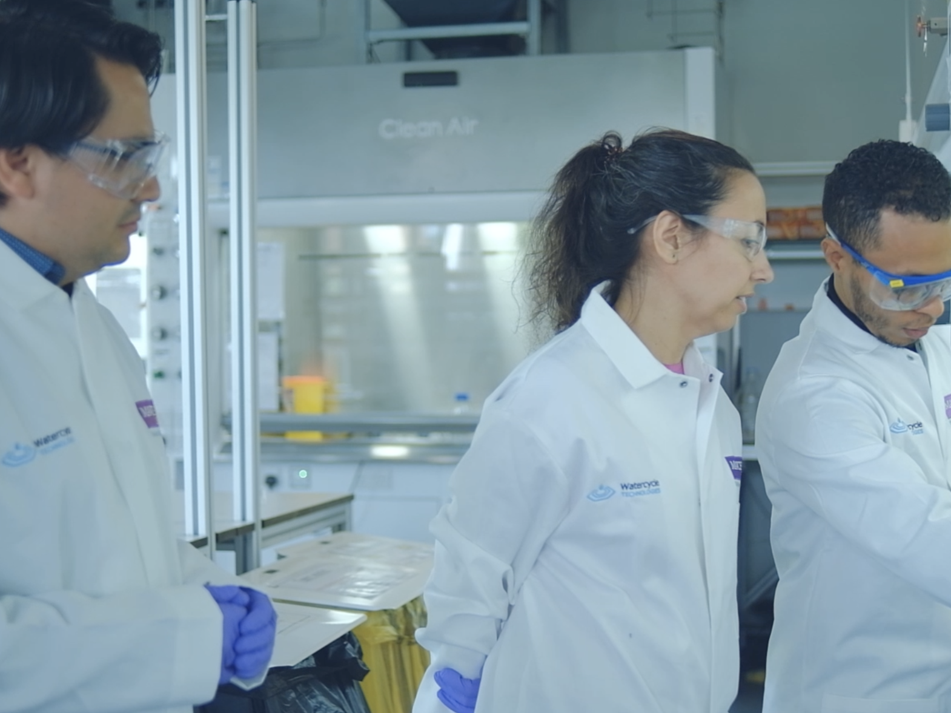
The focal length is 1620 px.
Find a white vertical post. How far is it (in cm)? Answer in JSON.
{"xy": [245, 255], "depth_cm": 273.3}
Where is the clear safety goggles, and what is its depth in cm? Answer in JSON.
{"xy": [915, 283], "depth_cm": 187.4}
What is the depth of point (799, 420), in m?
1.89
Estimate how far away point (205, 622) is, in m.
1.50
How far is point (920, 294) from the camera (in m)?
1.89
